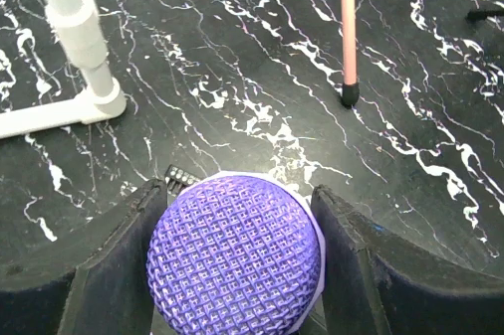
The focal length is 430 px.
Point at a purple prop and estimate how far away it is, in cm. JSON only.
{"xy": [233, 254], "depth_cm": 10.5}
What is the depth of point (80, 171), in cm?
45.5
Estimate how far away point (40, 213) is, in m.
0.437
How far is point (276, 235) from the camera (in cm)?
10.8
